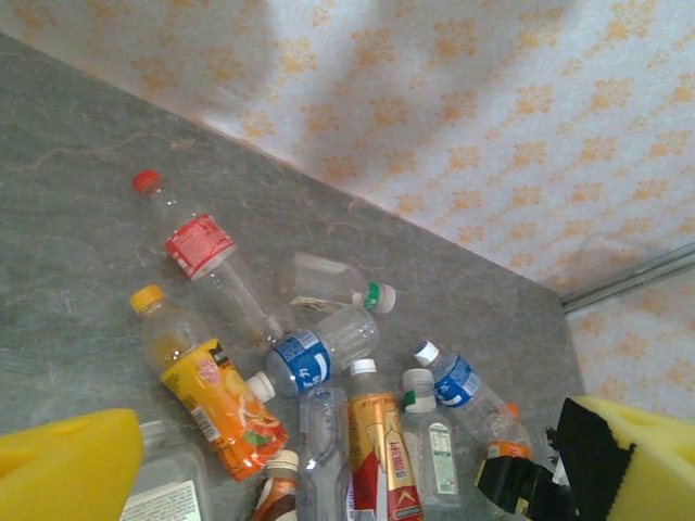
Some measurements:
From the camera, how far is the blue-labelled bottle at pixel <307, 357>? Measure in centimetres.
roughly 45.8 cm

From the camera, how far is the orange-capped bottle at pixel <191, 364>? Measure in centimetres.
roughly 39.1 cm

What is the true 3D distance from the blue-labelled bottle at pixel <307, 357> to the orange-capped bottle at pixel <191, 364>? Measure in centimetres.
roughly 12.2 cm

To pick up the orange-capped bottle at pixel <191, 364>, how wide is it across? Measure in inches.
roughly 2.2 in

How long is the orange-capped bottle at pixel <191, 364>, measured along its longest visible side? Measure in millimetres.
roughly 200 mm

